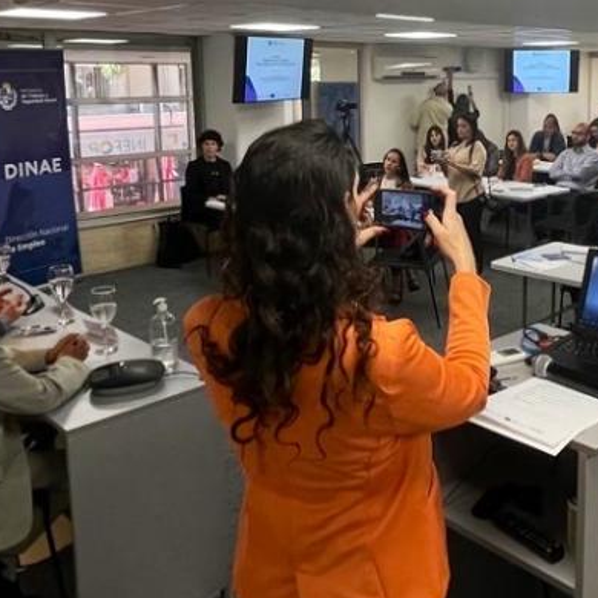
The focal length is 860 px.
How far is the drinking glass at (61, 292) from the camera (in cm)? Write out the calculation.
Edge pixels: (61, 264), (61, 326)
Real size ≈ 23.2 cm
Size in the image = 326 - 264 = 62 px
Distance from the camera = focal length · real size / size in the image = 860 · 23.2 / 62 = 321.8 cm
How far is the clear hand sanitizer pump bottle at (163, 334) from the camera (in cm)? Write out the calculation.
Edge pixels: (166, 299), (166, 372)
Real size ≈ 23.9 cm
Size in the image = 372 - 299 = 73 px
Distance from the camera = focal length · real size / size in the image = 860 · 23.9 / 73 = 281.6 cm
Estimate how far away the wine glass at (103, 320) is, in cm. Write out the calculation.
Edge pixels: (102, 284), (104, 355)
Real size ≈ 24.8 cm
Size in the image = √((104 - 102)² + (355 - 284)²) = 71 px
Distance from the camera = focal length · real size / size in the image = 860 · 24.8 / 71 = 300.4 cm
